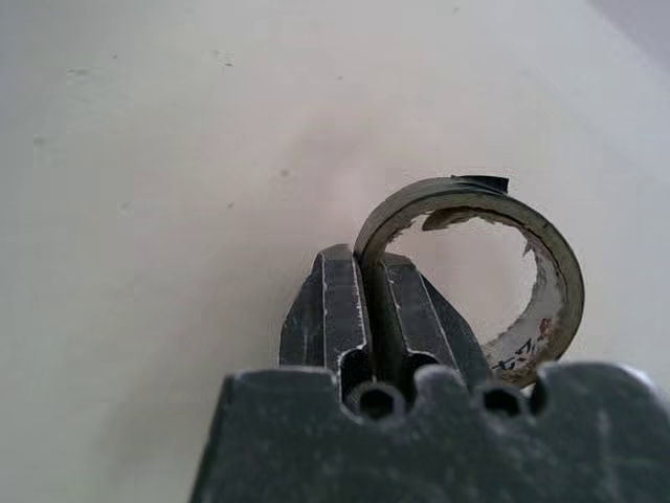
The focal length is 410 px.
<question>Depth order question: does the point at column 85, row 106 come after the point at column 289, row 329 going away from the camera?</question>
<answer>Yes</answer>
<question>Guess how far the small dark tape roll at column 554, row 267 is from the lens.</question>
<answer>~9.0 centimeters</answer>
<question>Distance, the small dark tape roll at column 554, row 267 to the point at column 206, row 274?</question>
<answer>~8.1 centimeters</answer>
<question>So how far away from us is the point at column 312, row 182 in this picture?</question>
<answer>~12.1 centimeters</answer>
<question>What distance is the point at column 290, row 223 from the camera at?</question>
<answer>~11.4 centimeters</answer>
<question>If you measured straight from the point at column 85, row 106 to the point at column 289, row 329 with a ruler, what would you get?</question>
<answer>~7.9 centimeters</answer>
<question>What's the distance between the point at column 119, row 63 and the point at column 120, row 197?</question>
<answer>~3.8 centimeters</answer>
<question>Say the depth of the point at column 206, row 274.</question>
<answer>~10.3 centimeters</answer>
